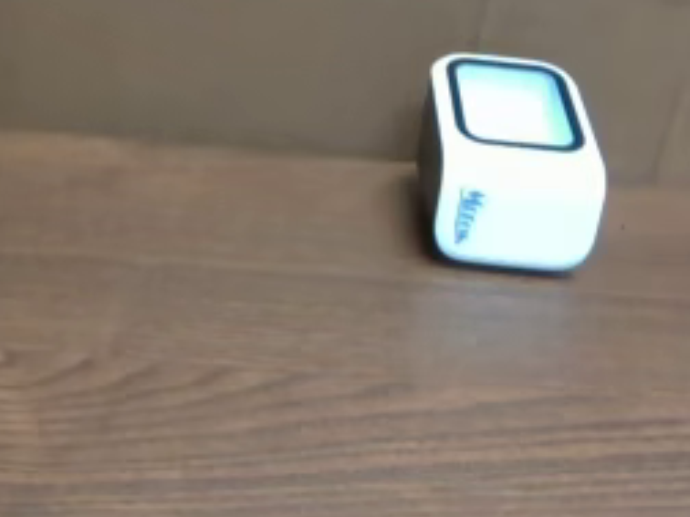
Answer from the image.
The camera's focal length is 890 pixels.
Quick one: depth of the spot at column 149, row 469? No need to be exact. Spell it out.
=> thirty-four centimetres
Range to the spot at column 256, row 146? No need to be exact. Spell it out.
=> sixty-three centimetres
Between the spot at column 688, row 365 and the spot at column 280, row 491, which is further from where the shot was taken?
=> the spot at column 688, row 365
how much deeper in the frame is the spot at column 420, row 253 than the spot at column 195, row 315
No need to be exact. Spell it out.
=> nine centimetres
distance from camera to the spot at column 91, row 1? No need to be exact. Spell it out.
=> fifty-seven centimetres
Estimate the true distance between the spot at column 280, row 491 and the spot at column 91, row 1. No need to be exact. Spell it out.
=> thirty-seven centimetres
